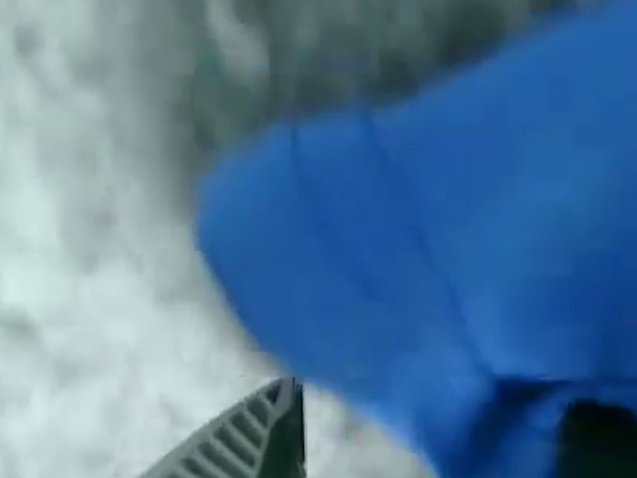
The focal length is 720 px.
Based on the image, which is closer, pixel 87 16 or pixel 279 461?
pixel 87 16

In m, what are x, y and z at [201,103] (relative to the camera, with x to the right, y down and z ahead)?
(-0.014, -0.016, 0.086)

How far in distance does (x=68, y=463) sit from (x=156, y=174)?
72 millimetres

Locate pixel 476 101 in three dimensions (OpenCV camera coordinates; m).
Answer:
(0.019, -0.017, 0.088)

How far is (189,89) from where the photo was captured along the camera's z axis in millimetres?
84

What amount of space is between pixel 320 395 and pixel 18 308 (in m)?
0.049

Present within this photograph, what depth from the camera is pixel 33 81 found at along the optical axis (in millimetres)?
82

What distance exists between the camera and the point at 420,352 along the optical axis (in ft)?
0.364

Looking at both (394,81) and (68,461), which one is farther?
(68,461)

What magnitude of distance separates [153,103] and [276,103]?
0.046ft

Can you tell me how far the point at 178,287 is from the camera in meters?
0.103

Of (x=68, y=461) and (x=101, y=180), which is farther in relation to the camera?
(x=68, y=461)

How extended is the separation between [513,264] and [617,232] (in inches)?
0.58

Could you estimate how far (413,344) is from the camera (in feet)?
0.361

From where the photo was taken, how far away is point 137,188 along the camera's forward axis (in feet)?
0.302

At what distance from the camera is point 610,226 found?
0.320 ft

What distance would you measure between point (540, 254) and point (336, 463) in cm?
6.4

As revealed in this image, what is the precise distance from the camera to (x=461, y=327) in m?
0.109

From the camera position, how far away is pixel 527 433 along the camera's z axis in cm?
11.2

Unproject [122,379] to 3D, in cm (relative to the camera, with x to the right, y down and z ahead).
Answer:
(-3.2, 2.3, 11.7)

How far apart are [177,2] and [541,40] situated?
4.1 cm
